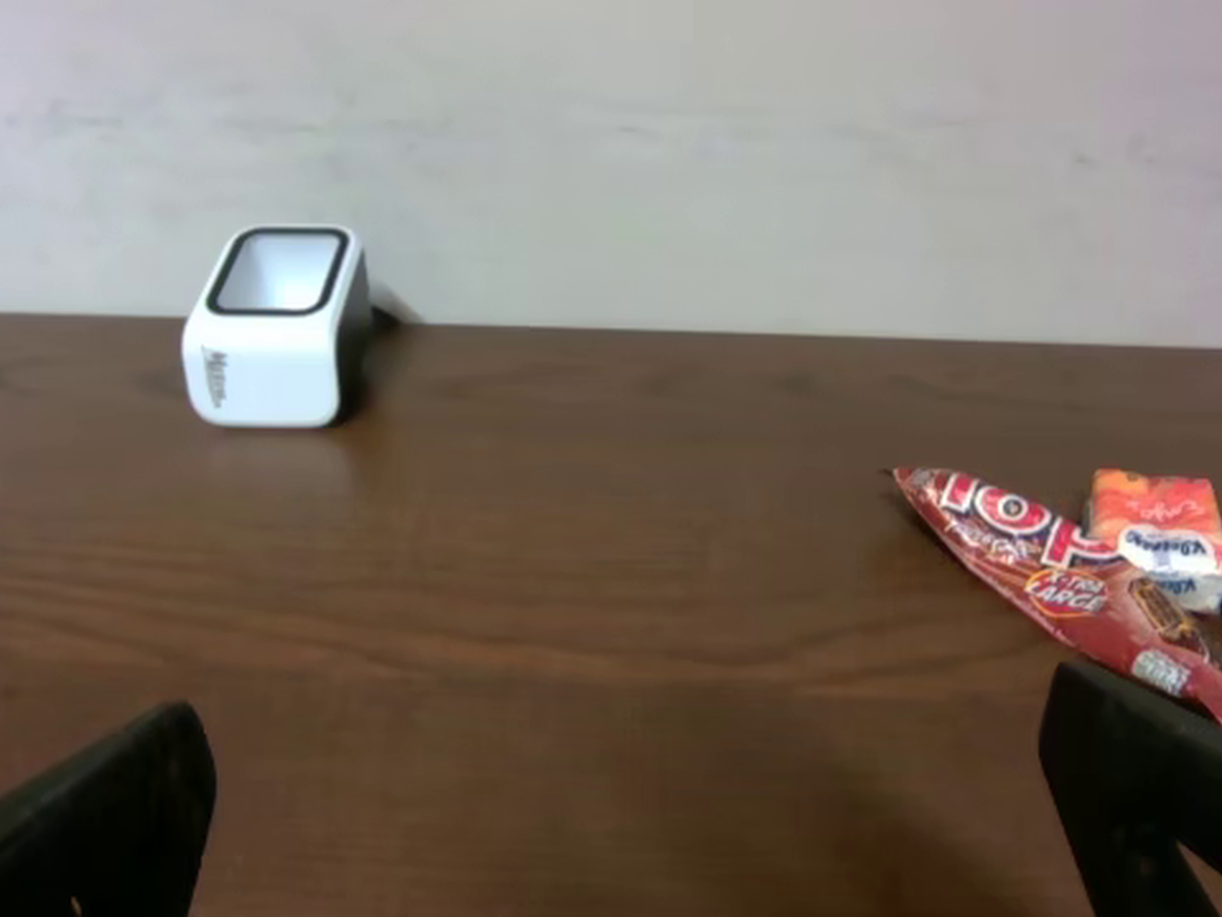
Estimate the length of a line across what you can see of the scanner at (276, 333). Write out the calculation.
Physical size ≈ 12.6 cm
Edge pixels: (276, 227), (276, 426)
Size in the image = 426 − 227 = 199 px
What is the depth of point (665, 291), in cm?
59.7
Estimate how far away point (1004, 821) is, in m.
0.27
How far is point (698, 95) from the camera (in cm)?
52.4
